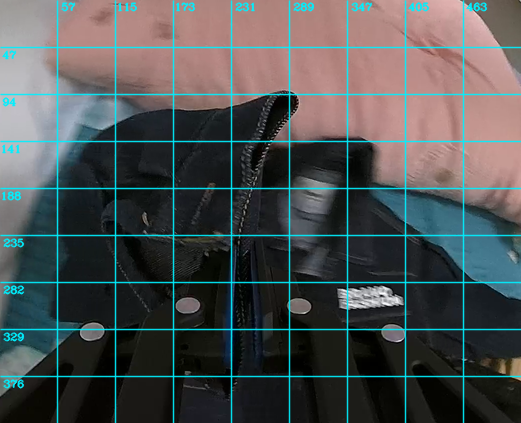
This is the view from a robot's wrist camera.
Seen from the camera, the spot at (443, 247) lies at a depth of 508 mm.
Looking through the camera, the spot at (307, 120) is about 346 mm away.
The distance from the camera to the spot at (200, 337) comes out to 72 mm.
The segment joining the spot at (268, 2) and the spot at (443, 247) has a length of 512 mm.
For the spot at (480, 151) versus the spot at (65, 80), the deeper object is the spot at (480, 151).
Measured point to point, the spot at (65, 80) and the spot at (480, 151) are 618 mm apart.
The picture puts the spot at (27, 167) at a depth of 282 mm.
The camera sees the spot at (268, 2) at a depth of 313 mm.
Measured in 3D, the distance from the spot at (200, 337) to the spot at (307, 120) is 315 mm.
